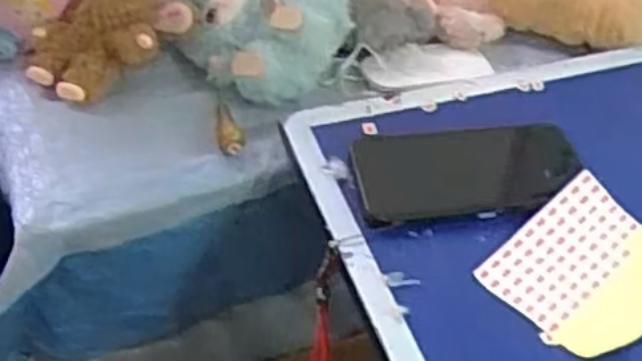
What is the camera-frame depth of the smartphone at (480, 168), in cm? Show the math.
Opposite edges: (354, 181), (582, 167)
Physical size across the line of sight ≈ 16.2 cm
Apparent size = sqrt((582 - 354)^2 + (181 - 167)^2) = 228 px
Focal length ≈ 870 px
Depth = focal length * physical size / apparent size = 870 * 16.2 / 228 = 61.8 cm
